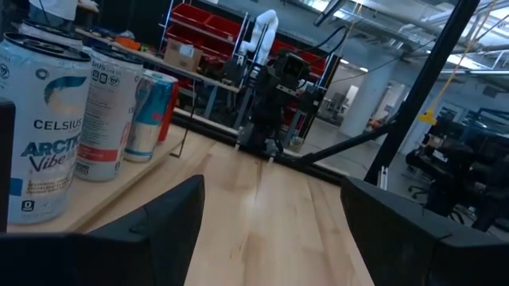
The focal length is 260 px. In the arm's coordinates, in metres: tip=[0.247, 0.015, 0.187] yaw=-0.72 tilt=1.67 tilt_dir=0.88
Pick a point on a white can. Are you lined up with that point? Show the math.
White can: at (117, 70)
Going straight down, the gripper lands: below the image
Gap right in the image: about -0.169 m
Gap up in the image: about 0.184 m
Image right, in the arm's axes = (cos(yaw), sin(yaw)) = (cos(-0.72), sin(-0.72)) = (0.752, -0.659)
Image up, in the arm's axes = (-sin(yaw), cos(yaw)) = (0.659, 0.752)
Move = gap right * image right + gap up * image up = -0.169 * (0.752, -0.659) + 0.184 * (0.659, 0.752) = (-0.006, 0.250) m
Target = tip + move = (0.247, 0.015) + (-0.006, 0.250) = (0.241, 0.265) m
Length of the move = sqrt((-0.006)^2 + 0.250^2) = 0.250 m
Lined up (within 0.02 m)? 0.250 >= 0.02, so no
